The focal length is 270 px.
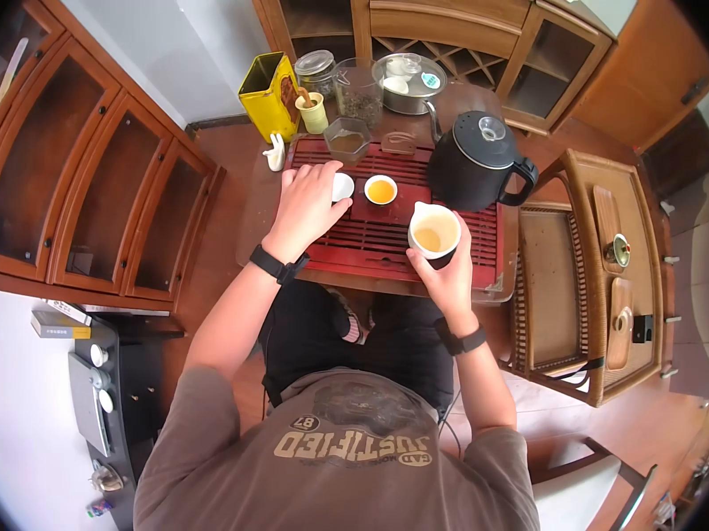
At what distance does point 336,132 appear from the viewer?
44.6 cm

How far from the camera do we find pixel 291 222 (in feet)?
1.19

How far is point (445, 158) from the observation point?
16.10 inches

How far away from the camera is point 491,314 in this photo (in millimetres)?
1004

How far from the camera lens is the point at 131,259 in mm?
835

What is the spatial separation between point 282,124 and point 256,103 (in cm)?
9.1

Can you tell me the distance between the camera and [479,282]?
1.453 ft

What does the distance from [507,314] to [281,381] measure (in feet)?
2.92

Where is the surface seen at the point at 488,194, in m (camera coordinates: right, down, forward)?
(0.230, -0.122, 0.419)

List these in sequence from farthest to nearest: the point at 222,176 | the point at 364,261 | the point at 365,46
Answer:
the point at 222,176, the point at 365,46, the point at 364,261

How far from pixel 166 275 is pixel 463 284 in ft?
4.30

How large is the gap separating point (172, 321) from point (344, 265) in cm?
120.3

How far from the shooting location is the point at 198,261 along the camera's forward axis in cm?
129.5

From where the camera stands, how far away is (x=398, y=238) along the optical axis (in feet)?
1.56

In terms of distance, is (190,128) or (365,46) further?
(190,128)

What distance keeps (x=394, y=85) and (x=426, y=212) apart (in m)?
0.35

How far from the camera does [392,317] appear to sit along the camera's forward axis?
62.4 cm

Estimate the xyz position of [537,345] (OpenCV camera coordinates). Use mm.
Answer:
(801, 346, 957)

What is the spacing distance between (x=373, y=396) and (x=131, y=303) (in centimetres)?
113.6

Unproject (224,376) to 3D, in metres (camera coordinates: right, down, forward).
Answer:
(-0.184, 0.158, 0.335)

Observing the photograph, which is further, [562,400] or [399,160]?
[562,400]

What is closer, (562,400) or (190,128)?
(562,400)

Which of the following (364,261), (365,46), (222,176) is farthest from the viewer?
(222,176)
